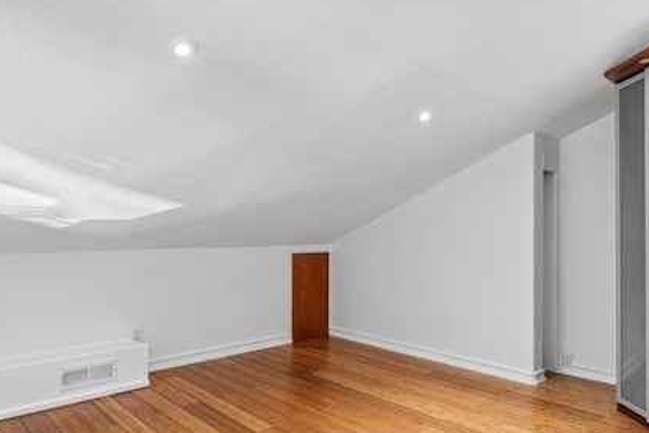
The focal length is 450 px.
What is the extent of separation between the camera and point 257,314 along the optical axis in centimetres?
528

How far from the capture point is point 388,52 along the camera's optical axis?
2467mm

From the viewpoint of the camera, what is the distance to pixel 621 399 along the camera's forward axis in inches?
140

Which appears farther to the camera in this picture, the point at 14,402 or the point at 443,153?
the point at 443,153

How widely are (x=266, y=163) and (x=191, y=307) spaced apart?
2.16 m

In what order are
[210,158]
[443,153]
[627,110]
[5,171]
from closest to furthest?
1. [5,171]
2. [210,158]
3. [627,110]
4. [443,153]

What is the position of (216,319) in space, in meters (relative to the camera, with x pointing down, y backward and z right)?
(1.14, -4.88, -1.21)

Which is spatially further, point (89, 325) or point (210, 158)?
point (89, 325)

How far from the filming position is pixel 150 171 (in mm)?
2837

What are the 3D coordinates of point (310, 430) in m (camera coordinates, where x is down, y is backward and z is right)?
(1.51, -3.11, -0.11)

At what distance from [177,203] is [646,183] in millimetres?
3326

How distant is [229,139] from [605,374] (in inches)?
157

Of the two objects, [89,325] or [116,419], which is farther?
[89,325]

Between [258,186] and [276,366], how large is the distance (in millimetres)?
2054

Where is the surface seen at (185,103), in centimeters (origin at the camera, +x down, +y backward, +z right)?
(-59, -238, -75)

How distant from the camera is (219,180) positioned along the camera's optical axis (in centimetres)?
329

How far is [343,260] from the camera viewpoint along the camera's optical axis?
595 centimetres

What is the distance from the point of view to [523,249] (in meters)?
4.27

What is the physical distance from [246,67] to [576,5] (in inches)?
70.7

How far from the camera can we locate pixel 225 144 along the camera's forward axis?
2853mm

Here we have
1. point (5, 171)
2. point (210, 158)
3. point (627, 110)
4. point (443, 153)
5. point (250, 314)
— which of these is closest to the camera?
point (5, 171)

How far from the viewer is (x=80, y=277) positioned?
386 centimetres

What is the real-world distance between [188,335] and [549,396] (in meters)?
3.42
